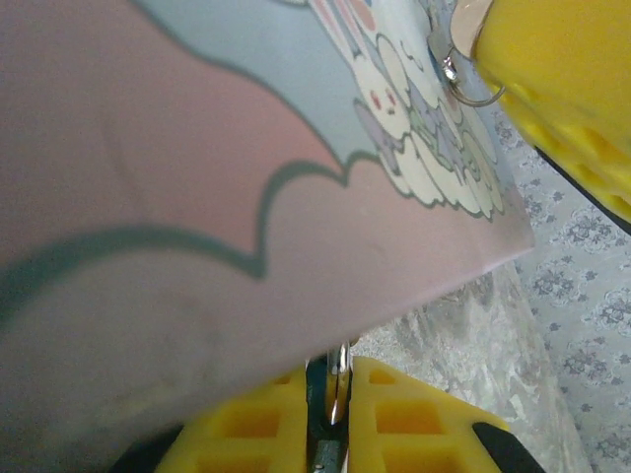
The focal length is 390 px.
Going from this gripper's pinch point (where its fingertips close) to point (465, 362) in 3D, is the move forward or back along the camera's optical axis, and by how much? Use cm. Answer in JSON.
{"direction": "forward", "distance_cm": 15.7}

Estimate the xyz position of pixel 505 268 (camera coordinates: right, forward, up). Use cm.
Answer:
(22.5, 45.1, -3.8)

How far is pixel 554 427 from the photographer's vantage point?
0.41 m

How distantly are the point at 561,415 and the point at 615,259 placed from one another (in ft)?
0.68

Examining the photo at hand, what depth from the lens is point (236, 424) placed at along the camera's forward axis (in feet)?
0.23

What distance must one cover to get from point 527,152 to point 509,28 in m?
0.54

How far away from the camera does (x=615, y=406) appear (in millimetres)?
489

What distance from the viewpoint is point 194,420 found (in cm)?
6.3

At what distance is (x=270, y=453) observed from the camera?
56mm

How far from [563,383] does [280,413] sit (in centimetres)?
59.0

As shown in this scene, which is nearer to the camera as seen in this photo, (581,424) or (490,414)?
(490,414)

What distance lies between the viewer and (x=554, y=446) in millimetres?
380

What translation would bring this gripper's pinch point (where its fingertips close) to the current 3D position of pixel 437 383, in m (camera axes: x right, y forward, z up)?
(0.064, 0.111, -0.043)

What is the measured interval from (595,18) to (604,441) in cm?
62.8

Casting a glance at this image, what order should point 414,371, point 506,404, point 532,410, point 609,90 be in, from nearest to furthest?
point 609,90 → point 414,371 → point 506,404 → point 532,410

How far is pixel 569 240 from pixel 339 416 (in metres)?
0.55

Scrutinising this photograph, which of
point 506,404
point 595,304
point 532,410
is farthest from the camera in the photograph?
point 595,304

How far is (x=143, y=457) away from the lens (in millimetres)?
54

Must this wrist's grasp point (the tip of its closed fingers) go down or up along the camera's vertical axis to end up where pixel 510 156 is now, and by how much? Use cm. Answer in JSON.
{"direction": "up", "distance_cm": 14.9}

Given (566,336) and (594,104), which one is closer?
(594,104)

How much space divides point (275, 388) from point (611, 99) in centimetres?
7.7

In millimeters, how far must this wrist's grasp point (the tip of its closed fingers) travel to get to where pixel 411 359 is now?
108

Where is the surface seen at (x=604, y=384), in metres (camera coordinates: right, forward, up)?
(0.376, 0.494, -0.191)

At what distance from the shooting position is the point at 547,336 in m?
0.53

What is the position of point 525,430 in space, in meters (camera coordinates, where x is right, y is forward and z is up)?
(0.173, 0.312, -0.158)

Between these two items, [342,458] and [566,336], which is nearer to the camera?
[342,458]

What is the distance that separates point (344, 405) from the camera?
0.07m
